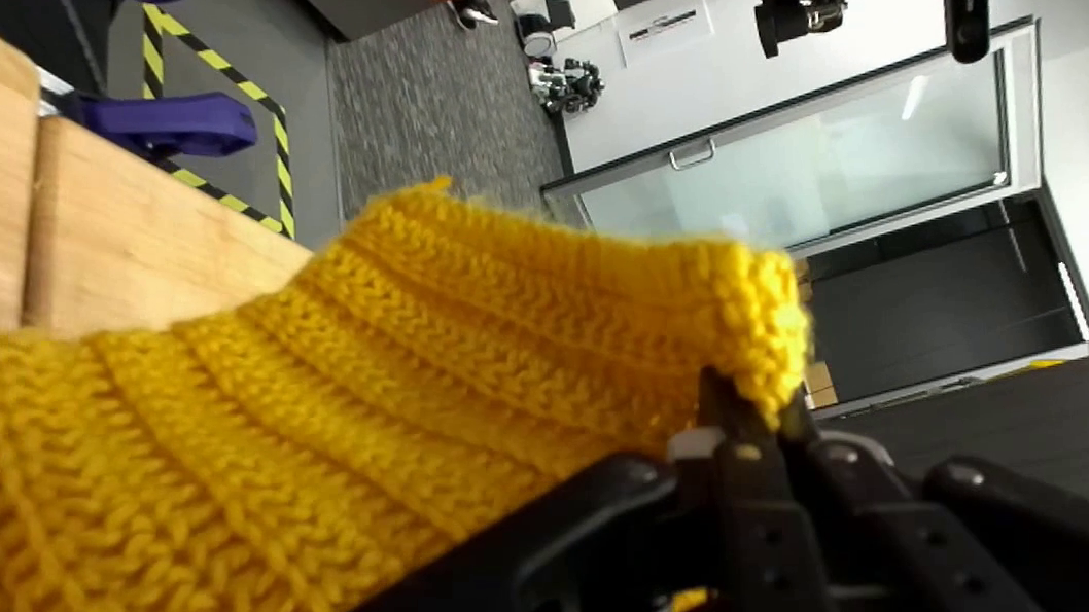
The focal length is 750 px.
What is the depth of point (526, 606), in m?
0.094
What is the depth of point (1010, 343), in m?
4.577
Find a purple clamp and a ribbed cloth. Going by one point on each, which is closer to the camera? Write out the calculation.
Purple clamp: at (199, 126), depth ≈ 35.9 cm
Ribbed cloth: at (427, 401), depth ≈ 18.3 cm
Depths: 18.3 < 35.9
Closer to the camera: ribbed cloth
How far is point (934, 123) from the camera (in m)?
4.366
